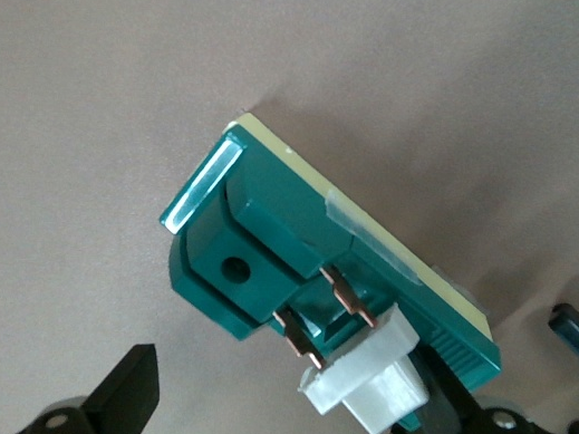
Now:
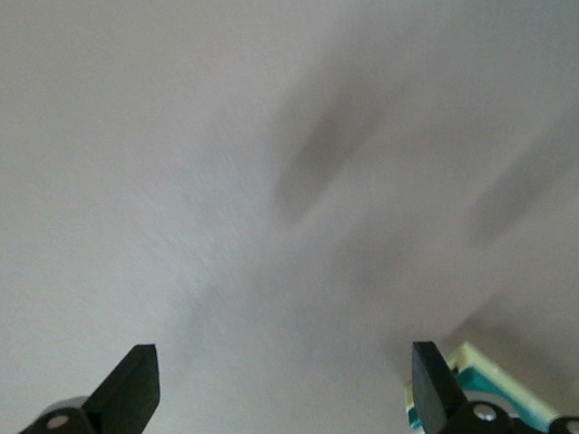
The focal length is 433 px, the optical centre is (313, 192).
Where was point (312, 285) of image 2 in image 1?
[41, 29]
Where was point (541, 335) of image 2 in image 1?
[347, 96]
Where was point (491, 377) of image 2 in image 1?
[263, 142]
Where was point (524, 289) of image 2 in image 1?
[314, 16]
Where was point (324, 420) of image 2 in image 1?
[91, 253]
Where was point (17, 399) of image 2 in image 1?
out of view
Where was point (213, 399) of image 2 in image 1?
out of view
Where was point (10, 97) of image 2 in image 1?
out of view
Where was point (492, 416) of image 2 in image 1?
on the gripper
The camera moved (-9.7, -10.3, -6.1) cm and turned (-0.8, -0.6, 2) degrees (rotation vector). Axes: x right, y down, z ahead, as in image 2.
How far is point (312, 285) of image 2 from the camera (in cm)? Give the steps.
Match in image 1: (41, 29)
Lens distortion: small
With the camera's turn undone = (41, 29) rotated by (0.8, 0.6, -2) degrees = (40, 33)
Disparity in x = 40 - 312 = -272 px
Pixels from centre = 40 - 313 = -273 px
Depth = (focal length × move right - pixels from centre × move ahead) / disparity = (433 × (-9.7) - (-273) × (-6.1)) / (-272) = (-4200.1 - 1665.3) / (-272) = -5865.4 / (-272) = 21.6 cm
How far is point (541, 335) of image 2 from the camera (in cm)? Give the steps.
Match in image 1: (347, 96)
Lens distortion: small
With the camera's turn undone = (347, 96) rotated by (0.8, 0.6, -2) degrees = (348, 88)
Disparity in y = 88 - 335 = -247 px
Pixels from centre = 88 - 192 = -104 px
Depth = (focal length × move down - pixels from centre × move ahead) / disparity = (433 × (-10.3) - (-104) × (-6.1)) / (-247) = (-4459.9 - 634.4) / (-247) = -5094.3 / (-247) = 20.6 cm
